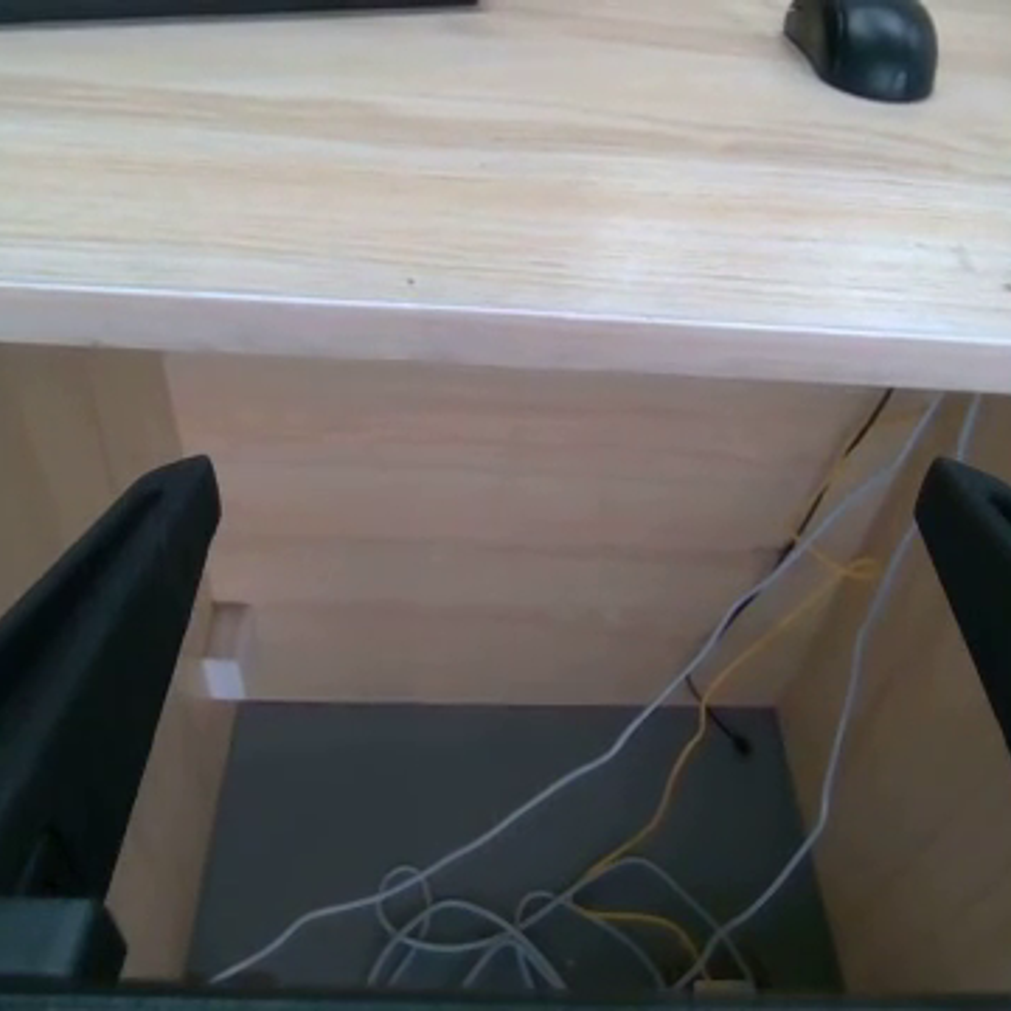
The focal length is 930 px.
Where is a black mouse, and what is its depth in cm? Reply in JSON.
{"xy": [863, 43], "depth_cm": 38.3}
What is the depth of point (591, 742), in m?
1.186
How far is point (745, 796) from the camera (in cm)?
116.0
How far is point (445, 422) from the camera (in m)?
0.871
